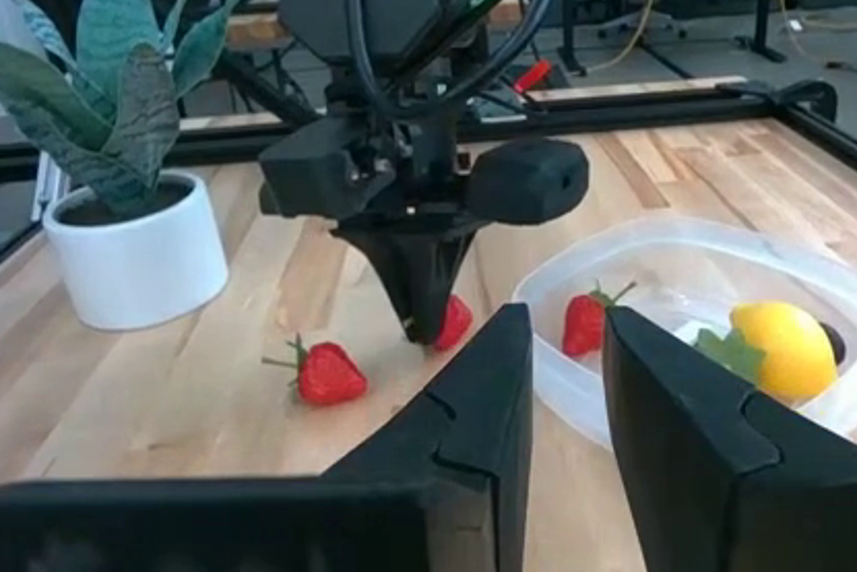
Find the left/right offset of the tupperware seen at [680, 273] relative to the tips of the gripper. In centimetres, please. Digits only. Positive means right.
9.1
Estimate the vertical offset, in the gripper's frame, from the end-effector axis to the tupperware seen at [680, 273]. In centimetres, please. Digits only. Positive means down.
12.7
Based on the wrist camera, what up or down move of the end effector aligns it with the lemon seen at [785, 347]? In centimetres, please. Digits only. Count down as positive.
11.3
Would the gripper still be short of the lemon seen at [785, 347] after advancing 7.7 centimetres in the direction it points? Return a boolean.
true
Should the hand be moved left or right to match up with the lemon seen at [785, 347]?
right
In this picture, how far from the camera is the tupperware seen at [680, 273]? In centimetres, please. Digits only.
43.0
